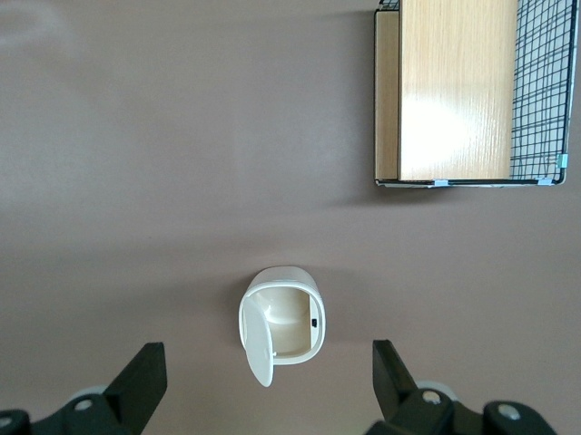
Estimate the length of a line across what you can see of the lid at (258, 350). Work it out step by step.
True span ~ 10.9 cm
Opposite edges: (256, 303), (260, 382)
Span in pixels = sqrt((260 - 256)**2 + (382 - 303)**2) = 79 px
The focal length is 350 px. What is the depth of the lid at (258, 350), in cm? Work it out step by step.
Distance = focal length * true span / span in pixels = 350 * 10.9 / 79 = 48.3 cm
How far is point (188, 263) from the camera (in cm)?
66.4
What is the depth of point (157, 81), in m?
0.629
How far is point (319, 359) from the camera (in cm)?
68.5
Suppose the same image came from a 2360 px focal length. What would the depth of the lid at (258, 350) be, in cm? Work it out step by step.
Distance = focal length * true span / span in pixels = 2360 * 10.9 / 79 = 325.6 cm
